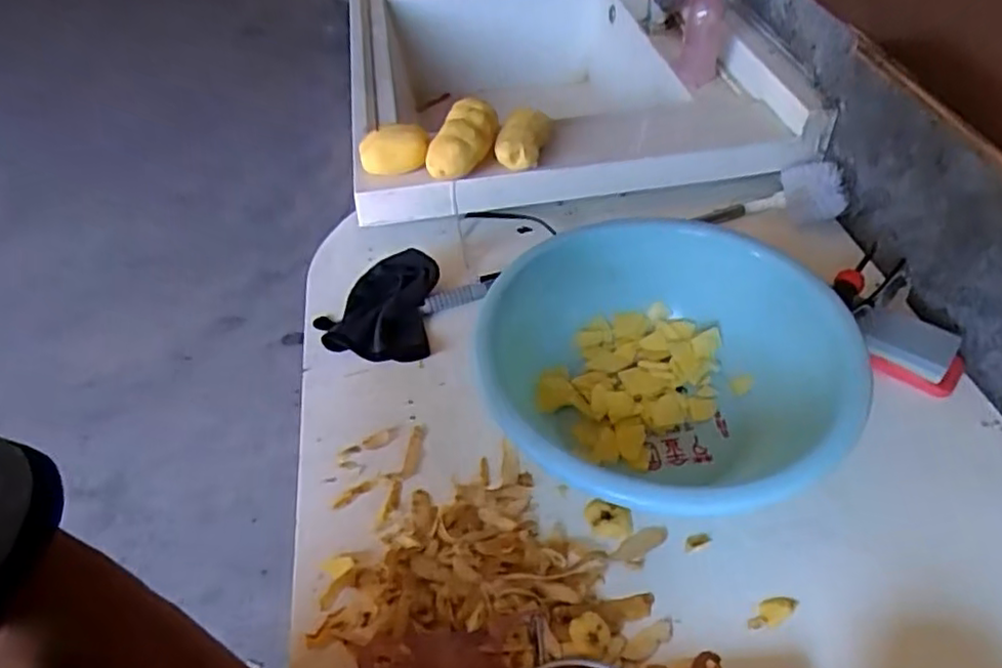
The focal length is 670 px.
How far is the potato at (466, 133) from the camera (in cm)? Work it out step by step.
Endpoints: (485, 101), (438, 179)
True size ~ 11.4 cm
Apparent size = sqrt((485 - 438)**2 + (179 - 101)**2) = 91 px
Depth = focal length * true size / apparent size = 670 * 11.4 / 91 = 83.9 cm
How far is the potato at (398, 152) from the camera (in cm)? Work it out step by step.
Endpoints: (358, 149), (427, 149)
True size ~ 8.8 cm
Apparent size = 427 - 358 = 69 px
Depth = focal length * true size / apparent size = 670 * 8.8 / 69 = 85.4 cm
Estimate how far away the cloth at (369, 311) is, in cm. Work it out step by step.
Endpoints: (312, 320), (424, 320)
True size ~ 13.0 cm
Apparent size = 424 - 312 = 112 px
Depth = focal length * true size / apparent size = 670 * 13.0 / 112 = 77.8 cm
